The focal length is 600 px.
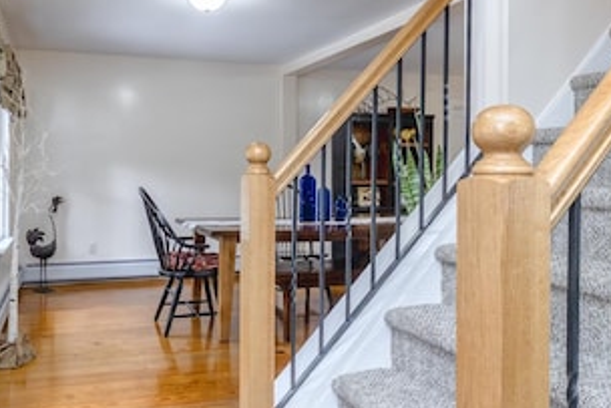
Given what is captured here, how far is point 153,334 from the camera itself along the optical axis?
3.86 meters

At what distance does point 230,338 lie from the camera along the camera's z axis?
380 centimetres

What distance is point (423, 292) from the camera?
2082 millimetres

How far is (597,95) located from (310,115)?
610 cm

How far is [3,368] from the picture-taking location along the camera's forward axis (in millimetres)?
3100

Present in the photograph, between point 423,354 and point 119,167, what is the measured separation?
4670 millimetres

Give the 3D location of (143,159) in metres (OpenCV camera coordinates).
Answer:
(-1.68, -0.46, 5.95)

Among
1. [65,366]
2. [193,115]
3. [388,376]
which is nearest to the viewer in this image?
[388,376]

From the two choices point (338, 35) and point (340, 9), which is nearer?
point (340, 9)

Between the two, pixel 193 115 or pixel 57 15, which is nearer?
pixel 57 15

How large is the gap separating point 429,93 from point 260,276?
19.9 ft

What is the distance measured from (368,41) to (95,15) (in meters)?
2.17

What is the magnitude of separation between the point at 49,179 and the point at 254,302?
4.45 metres

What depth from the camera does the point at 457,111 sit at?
7.14 meters

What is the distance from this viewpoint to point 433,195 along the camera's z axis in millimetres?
2360

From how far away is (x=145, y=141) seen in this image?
5946 millimetres

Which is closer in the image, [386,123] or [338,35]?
[338,35]

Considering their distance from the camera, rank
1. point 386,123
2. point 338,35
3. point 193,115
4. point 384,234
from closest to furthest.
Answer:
1. point 384,234
2. point 338,35
3. point 193,115
4. point 386,123

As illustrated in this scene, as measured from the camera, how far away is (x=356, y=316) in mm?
2064

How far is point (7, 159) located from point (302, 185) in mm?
2177

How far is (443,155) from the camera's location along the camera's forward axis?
225 cm

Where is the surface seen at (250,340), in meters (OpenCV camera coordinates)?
(-0.17, 0.41, 1.81)

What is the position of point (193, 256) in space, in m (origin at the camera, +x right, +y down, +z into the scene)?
(-0.81, 0.37, 4.19)
